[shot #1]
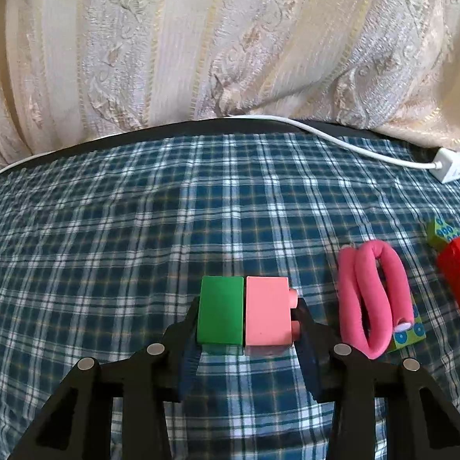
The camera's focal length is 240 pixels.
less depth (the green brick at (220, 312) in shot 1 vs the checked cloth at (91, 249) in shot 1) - The green brick.
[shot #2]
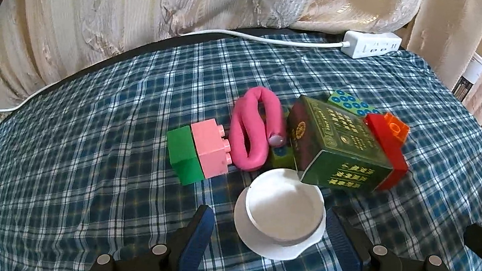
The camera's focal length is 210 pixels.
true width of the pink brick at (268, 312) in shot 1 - 2 cm.
